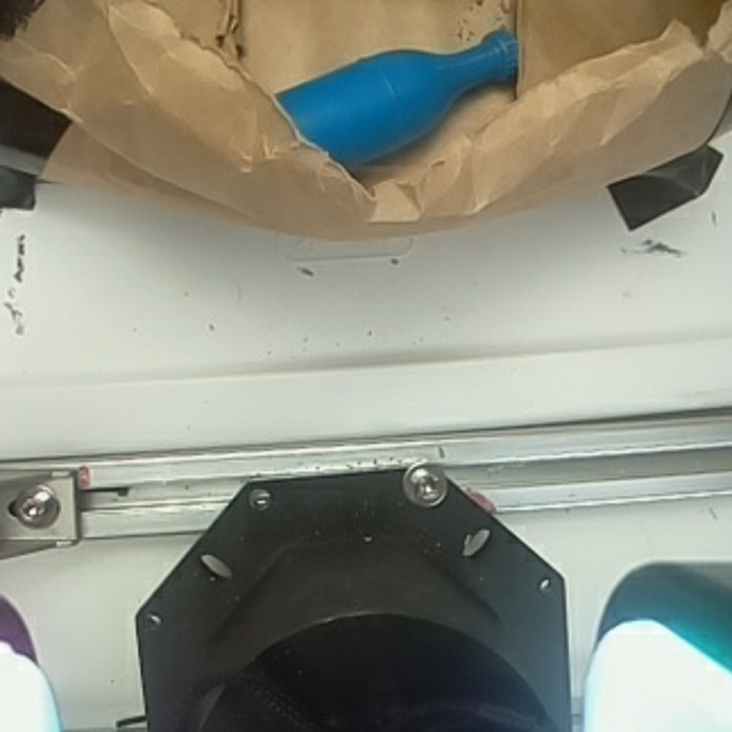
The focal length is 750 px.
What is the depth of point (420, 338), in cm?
28.0
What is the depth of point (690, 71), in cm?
16.3
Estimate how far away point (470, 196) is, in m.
0.169
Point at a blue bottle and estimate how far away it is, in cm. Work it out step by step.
Position in the image: (379, 103)
Edges: (390, 52), (424, 134)
Size in the image = sqrt((424 - 390)**2 + (134 - 52)**2) = 89 px
Real size ~ 3.0 cm
Depth = focal length * real size / size in the image = 750 * 3.0 / 89 = 25.3 cm
